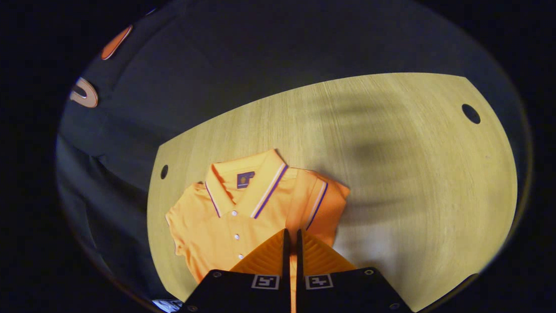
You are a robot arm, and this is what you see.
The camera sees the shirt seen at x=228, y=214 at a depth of 25.2 centimeters.
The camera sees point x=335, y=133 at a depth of 24.3 centimeters.
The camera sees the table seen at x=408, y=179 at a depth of 16.4 centimeters.
